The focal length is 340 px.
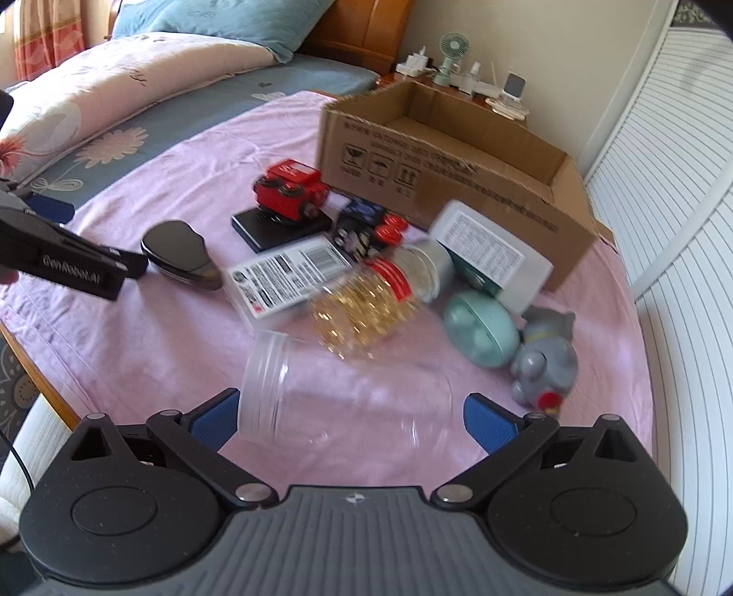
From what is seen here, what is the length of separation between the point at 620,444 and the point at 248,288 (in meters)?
0.203

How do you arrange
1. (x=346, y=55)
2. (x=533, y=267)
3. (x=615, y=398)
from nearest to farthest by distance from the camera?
(x=533, y=267) → (x=615, y=398) → (x=346, y=55)

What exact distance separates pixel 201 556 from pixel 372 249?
21.0 cm

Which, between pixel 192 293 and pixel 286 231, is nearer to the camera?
pixel 192 293

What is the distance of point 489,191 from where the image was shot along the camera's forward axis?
0.238 m

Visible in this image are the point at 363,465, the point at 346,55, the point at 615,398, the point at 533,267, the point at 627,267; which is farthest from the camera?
the point at 346,55

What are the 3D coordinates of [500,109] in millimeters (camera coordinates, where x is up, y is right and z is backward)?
(652, 465, -872)

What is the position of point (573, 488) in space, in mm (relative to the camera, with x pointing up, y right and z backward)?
(-34, 43, -51)

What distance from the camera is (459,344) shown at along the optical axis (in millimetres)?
216

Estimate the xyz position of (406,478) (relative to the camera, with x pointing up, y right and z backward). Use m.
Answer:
(-0.086, 0.027, -0.163)

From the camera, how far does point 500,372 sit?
0.707ft

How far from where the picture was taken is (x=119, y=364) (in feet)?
0.540

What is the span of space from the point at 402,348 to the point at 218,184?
0.223 meters

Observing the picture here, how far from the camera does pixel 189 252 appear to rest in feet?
0.683

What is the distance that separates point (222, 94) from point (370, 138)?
61.2 centimetres

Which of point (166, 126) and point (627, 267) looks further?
point (627, 267)

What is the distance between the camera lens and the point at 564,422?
0.201m

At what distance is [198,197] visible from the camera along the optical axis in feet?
0.875

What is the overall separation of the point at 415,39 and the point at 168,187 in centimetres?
117.6

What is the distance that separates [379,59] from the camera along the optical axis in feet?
2.985

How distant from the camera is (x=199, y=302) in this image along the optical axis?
20.4cm

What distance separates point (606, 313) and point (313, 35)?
1.253m

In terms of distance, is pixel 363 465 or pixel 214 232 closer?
pixel 363 465
